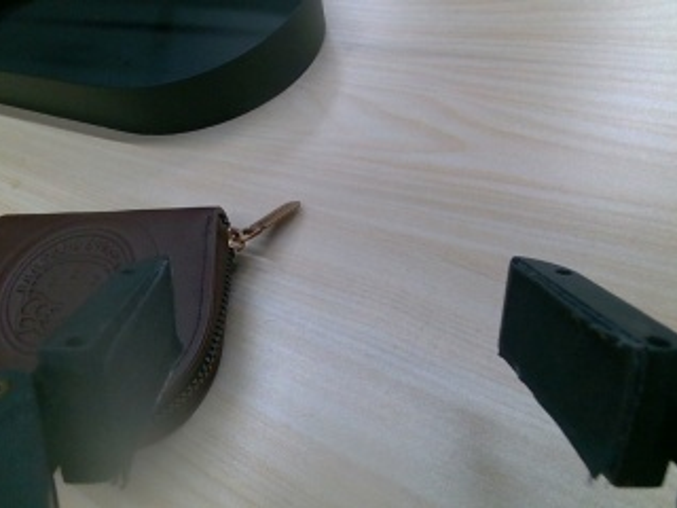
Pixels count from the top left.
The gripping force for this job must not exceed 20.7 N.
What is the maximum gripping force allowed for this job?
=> 20.7 N
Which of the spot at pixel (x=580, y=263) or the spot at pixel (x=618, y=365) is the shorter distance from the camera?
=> the spot at pixel (x=618, y=365)
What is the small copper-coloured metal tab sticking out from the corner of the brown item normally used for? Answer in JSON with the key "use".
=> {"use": "pulling the zip open or closed"}
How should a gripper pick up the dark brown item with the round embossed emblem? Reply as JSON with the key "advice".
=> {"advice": "Grip it gently across its body rather than by the small metal pull, so the surface and fastening are not damaged."}
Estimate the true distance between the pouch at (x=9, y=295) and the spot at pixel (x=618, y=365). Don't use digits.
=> seventeen centimetres
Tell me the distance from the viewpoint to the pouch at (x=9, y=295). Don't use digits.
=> fifteen centimetres
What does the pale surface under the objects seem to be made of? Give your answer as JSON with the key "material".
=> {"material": "wood or a wood-grain laminate"}
